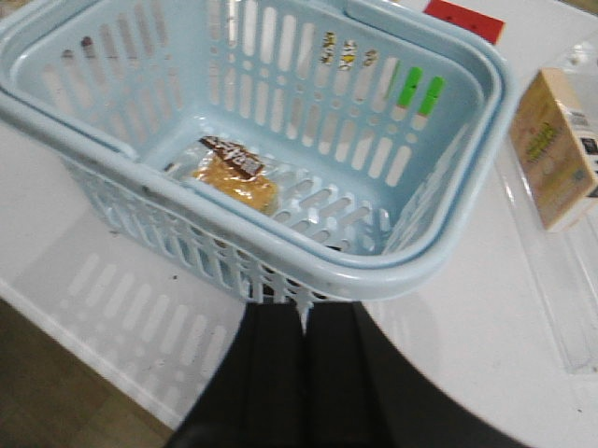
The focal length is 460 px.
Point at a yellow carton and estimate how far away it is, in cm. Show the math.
Location: (553, 137)
Endpoints: (533, 81), (581, 215)
Size in the image = √((581 - 533)² + (215 - 81)²) = 142 px
True size ≈ 15.2 cm
Distance = focal length · true size / size in the image = 460 · 15.2 / 142 = 49.2 cm
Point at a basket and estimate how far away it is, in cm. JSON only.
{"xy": [378, 106], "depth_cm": 40.2}
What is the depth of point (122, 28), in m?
0.372
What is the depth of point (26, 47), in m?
0.306
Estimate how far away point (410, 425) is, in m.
0.068
